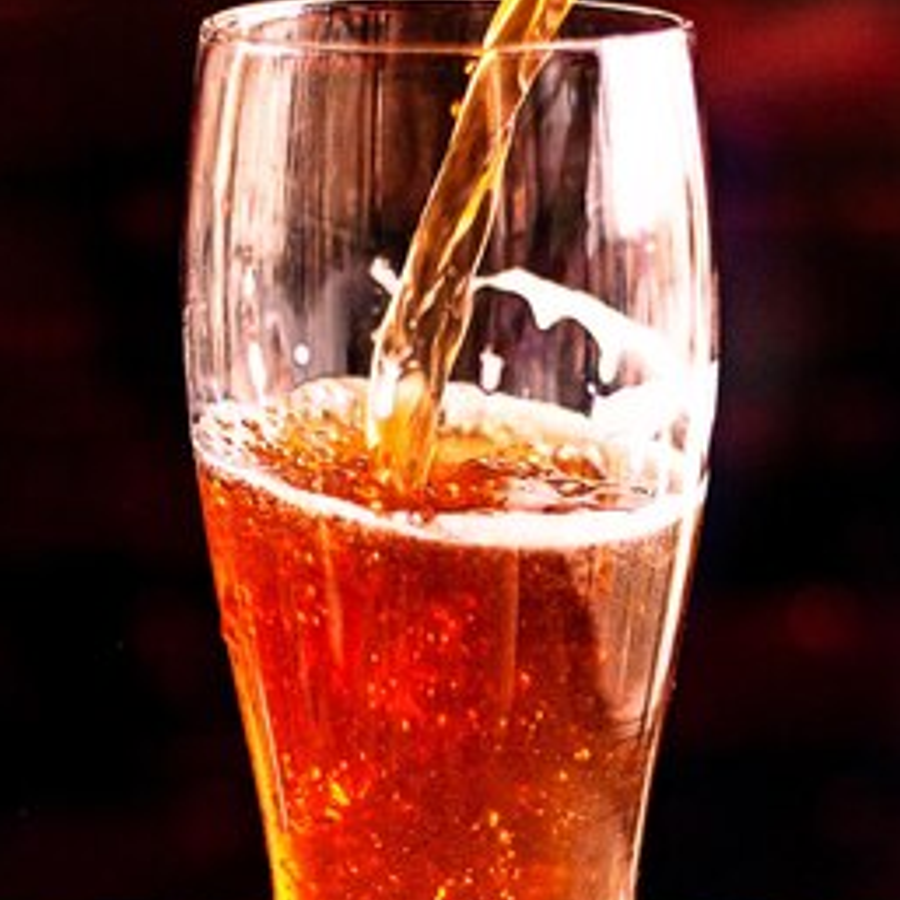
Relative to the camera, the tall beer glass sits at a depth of 79.0 cm.
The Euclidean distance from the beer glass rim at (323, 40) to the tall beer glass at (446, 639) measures 9.8 cm.
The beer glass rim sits 81.1 cm from the camera.
